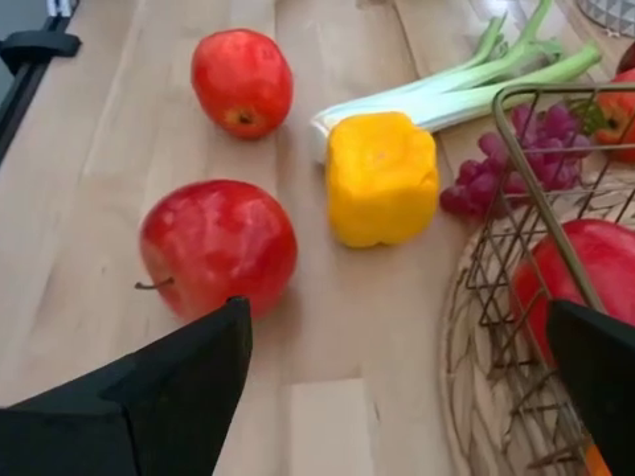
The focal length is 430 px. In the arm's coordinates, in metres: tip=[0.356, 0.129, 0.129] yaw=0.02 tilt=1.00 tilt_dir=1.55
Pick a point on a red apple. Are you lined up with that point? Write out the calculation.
Red apple: pixel (217, 237)
Where the gripper would land if lowered vertically: (368, 438)
Gap right in the image: about -0.078 m
Gap up in the image: about 0.077 m
Image right, in the arm's axes = (cos(yaw), sin(yaw)) = (cos(0.02), sin(0.02)) = (1.000, 0.020)
Image up, in the arm's axes = (-sin(yaw), cos(yaw)) = (-0.020, 1.000)
Move = gap right * image right + gap up * image up = -0.078 * (1.000, 0.020) + 0.077 * (-0.020, 1.000) = (-0.080, 0.075) m
Goal = tip + move = (0.356, 0.129) + (-0.080, 0.075) = (0.276, 0.204) m
Distance to move = sqrt((-0.080)^2 + 0.075^2) = 0.110 m
Lined up (within 0.02 m)? 0.110 >= 0.02, so no
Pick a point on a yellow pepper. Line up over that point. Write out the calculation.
Yellow pepper: pixel (382, 176)
Where the gripper would land if lowered vertically: (368, 438)
Gap right in the image: about 0.003 m
Gap up in the image: about 0.121 m
Image right, in the arm's axes = (cos(yaw), sin(yaw)) = (cos(0.02), sin(0.02)) = (1.000, 0.020)
Image up, in the arm's axes = (-sin(yaw), cos(yaw)) = (-0.020, 1.000)
Move = gap right * image right + gap up * image up = 0.003 * (1.000, 0.020) + 0.121 * (-0.020, 1.000) = (0.001, 0.121) m
Goal = tip + move = (0.356, 0.129) + (0.001, 0.121) = (0.357, 0.250) m
Distance to move = sqrt(0.001^2 + 0.121^2) = 0.121 m
Lined up to begin with (within 0.02 m)? 0.121 >= 0.02, so no
